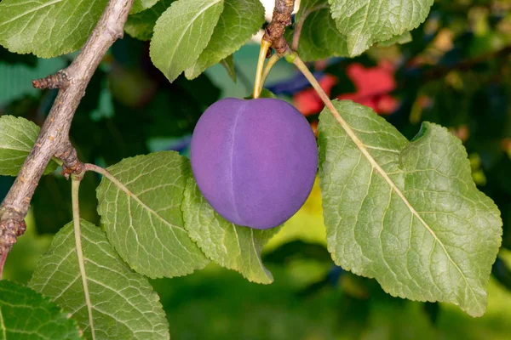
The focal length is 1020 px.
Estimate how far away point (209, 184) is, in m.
0.341
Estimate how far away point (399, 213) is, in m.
0.353
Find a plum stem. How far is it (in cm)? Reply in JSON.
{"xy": [261, 66], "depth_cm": 34.5}
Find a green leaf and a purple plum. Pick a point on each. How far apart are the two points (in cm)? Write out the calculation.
Green leaf: at (405, 210), depth ≈ 35.3 cm
Purple plum: at (255, 161), depth ≈ 33.2 cm
Difference across the image ≈ 5.5 cm
Depth difference = 35.3 - 33.2 = 2.1 cm
Distance = √(difference across the image² + depth difference²) = √(5.5² + 2.1²) = 5.9 cm
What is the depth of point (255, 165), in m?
0.332
